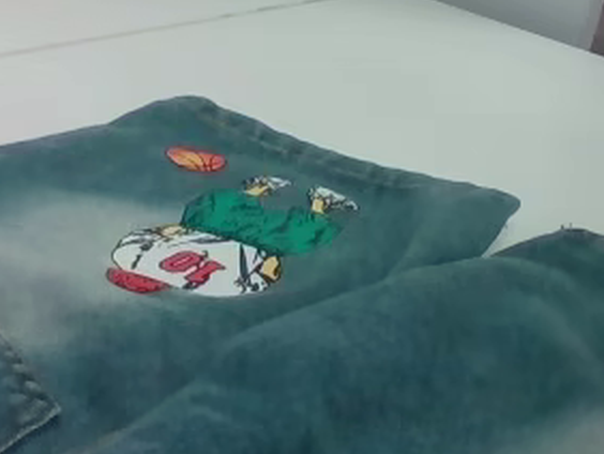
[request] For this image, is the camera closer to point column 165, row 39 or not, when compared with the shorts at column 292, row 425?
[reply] no
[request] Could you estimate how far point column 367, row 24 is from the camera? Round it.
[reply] 91 centimetres
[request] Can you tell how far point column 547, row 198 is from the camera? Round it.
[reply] 66 centimetres
